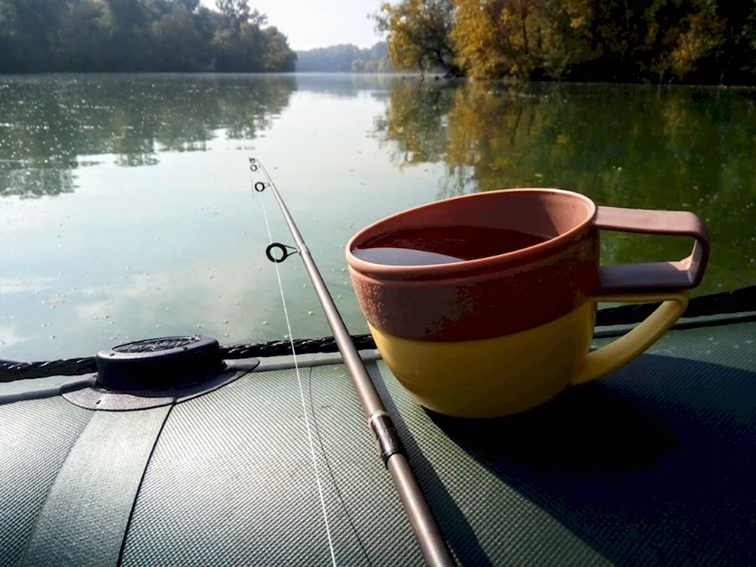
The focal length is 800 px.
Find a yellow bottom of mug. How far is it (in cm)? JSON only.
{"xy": [522, 360], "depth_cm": 30.2}
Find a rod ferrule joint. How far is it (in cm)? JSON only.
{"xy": [385, 435], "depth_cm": 26.6}
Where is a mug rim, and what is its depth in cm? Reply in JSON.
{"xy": [473, 262], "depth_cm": 28.1}
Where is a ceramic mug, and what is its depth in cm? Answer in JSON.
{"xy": [515, 298], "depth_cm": 28.9}
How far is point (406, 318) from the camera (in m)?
0.30
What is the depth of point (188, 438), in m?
0.35
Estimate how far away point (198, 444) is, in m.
0.34
